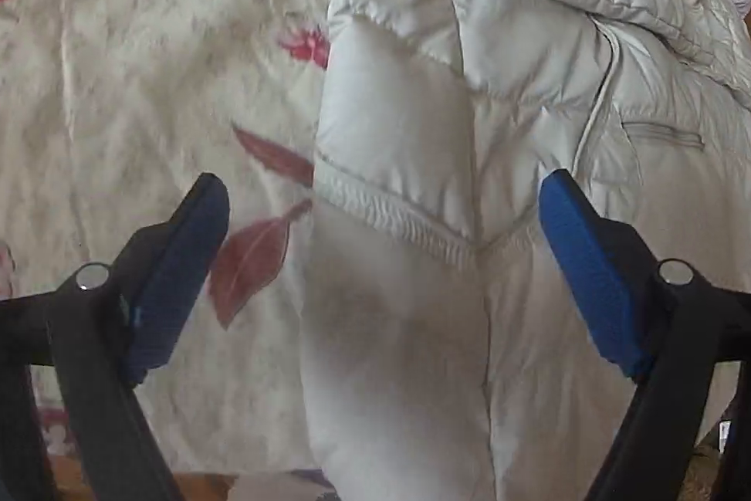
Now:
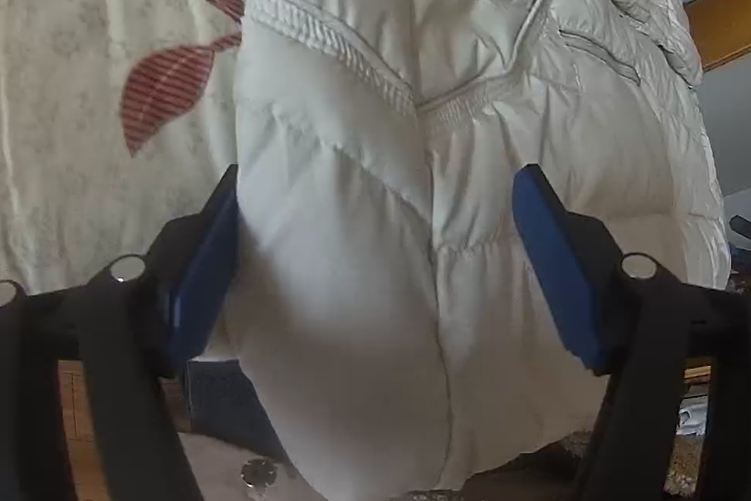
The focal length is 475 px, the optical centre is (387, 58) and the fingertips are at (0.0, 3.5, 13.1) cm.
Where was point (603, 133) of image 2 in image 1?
[662, 222]
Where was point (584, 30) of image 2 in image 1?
[647, 115]
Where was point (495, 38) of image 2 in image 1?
[556, 154]
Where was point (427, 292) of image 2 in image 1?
[480, 419]
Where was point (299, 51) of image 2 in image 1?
[368, 230]
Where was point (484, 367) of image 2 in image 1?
[529, 466]
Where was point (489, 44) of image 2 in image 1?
[550, 163]
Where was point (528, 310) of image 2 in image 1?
[574, 413]
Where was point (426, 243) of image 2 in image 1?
[482, 381]
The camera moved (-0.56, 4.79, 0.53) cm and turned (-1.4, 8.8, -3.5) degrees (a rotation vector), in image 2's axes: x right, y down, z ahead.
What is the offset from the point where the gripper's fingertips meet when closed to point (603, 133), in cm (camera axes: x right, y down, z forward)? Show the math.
In image 1: (662, 222)
Lens distortion: too large to triangulate
Estimated depth ≈ 21.5 cm
Right of the camera ≈ 10.6 cm
Down from the camera ≈ 3.7 cm
From the fingertips = (right, down, depth) - fingertips = (10.6, 3.7, 21.5) - (0.0, 3.5, 13.1) = (10.6, 0.2, 8.4) cm
Between the fingers? no
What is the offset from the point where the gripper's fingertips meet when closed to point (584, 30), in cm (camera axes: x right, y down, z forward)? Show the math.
In image 1: (647, 115)
Lens distortion: too large to triangulate
Estimated depth ≈ 24.7 cm
Right of the camera ≈ 10.9 cm
Down from the camera ≈ -1.6 cm
From the fingertips = (right, down, depth) - fingertips = (10.9, -1.6, 24.7) - (0.0, 3.5, 13.1) = (10.9, -5.1, 11.6) cm
Between the fingers? no
